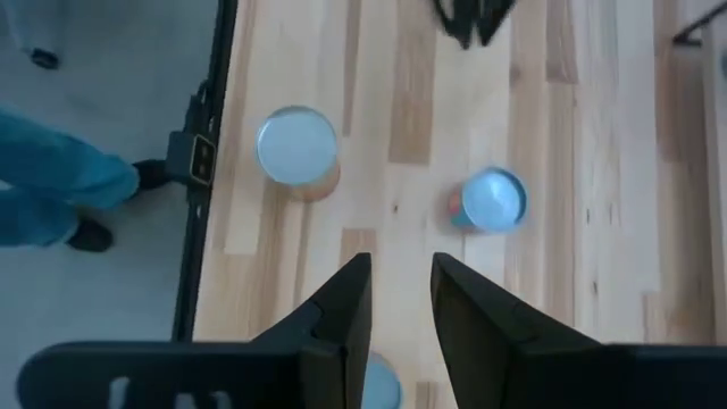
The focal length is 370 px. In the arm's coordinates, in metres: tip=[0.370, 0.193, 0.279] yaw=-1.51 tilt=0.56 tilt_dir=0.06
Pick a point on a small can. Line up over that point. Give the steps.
Small can: pixel (297, 147)
Spot straight below the gripper: (378, 279)
Error right in the image: about -0.069 m
Error up in the image: about 0.103 m
Image right, in the arm's axes = (cos(yaw), sin(yaw)) = (cos(-1.51), sin(-1.51)) = (0.061, -0.998)
Image up, in the arm's axes = (-sin(yaw), cos(yaw)) = (0.998, 0.061)
Move = error right * image right + error up * image up = -0.069 * (0.061, -0.998) + 0.103 * (0.998, 0.061) = (0.099, 0.075) m
Goal = tip + move = (0.370, 0.193) + (0.099, 0.075) = (0.469, 0.268) m
Distance to move = sqrt(0.099^2 + 0.075^2) = 0.124 m
Lined up already (within 0.02 m)? 0.124 >= 0.02, so no
